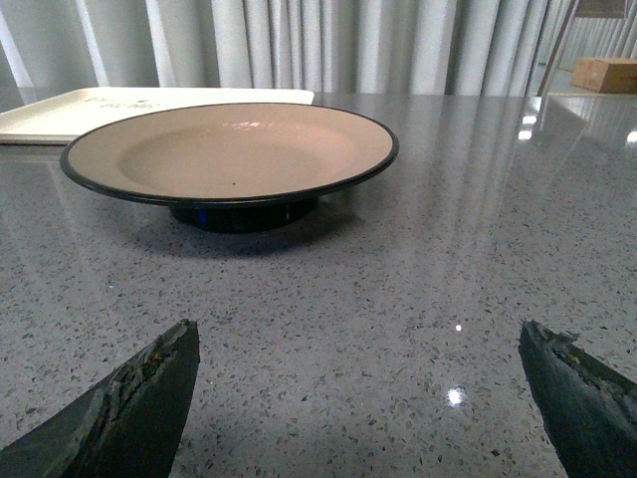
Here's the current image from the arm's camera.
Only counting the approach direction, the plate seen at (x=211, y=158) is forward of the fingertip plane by 0.242 m.
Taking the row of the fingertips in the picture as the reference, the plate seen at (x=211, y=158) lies above it.
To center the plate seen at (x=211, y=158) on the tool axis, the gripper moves 0.097 m to the left and 0.033 m down.
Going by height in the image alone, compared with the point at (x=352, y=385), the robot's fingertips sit higher.
